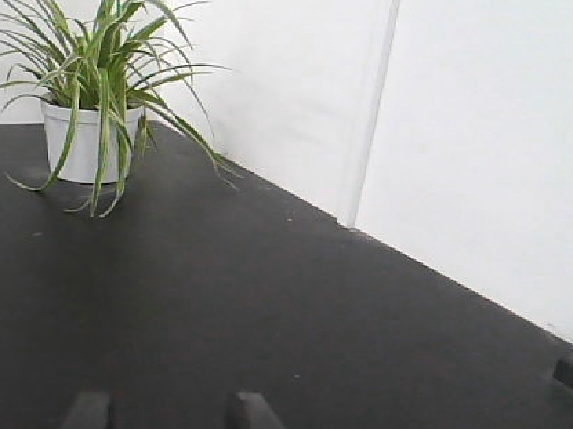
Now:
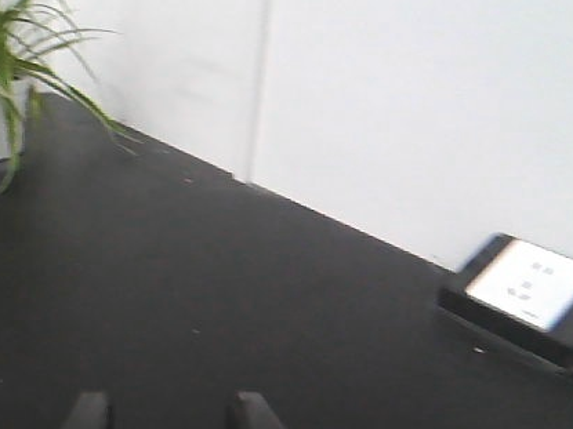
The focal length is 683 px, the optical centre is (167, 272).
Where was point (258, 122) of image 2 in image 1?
[369, 168]
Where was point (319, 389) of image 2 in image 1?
out of view
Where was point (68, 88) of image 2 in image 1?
[176, 119]
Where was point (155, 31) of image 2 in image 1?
[270, 70]
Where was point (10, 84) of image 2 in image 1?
[125, 113]
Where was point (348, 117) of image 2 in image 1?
[468, 172]
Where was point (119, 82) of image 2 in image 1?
[228, 116]
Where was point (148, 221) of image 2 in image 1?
[249, 257]
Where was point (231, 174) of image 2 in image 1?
[335, 218]
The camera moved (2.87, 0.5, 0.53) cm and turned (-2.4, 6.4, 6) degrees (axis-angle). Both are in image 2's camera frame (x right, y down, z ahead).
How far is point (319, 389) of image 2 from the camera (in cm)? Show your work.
Match in image 1: out of view, so can't triangulate
Estimated depth ≈ 59.8 cm
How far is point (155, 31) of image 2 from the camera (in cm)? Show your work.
Match in image 1: (270, 70)
Lens distortion: small
Without the rotation = (270, 70) rotated by (2.4, -6.4, -6) degrees = (171, 35)
Disparity in x = 171 − 155 = 16 px
Pixels from centre = 171 − 167 = 4 px
Depth = (focal length × move right − pixels from centre × move ahead) / disparity = (683 × 2.87 − 4 × 0.53) / 16 = (1960.21 − 2.12) / 16 = 1958.09 / 16 = 122.4 cm
